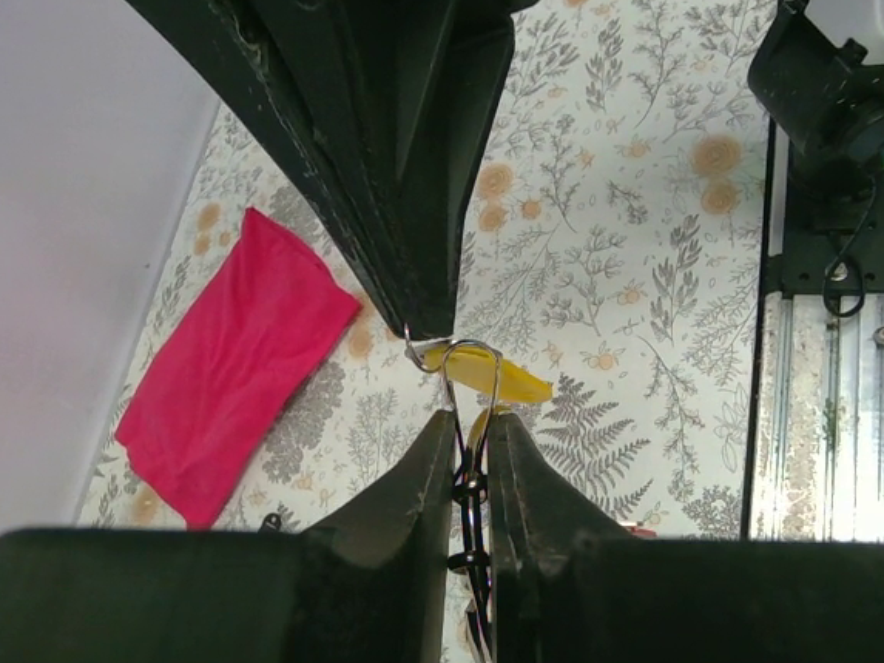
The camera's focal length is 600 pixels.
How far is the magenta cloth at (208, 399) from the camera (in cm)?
62.1
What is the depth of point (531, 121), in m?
0.59
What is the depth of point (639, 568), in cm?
3.2
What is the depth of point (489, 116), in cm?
14.6
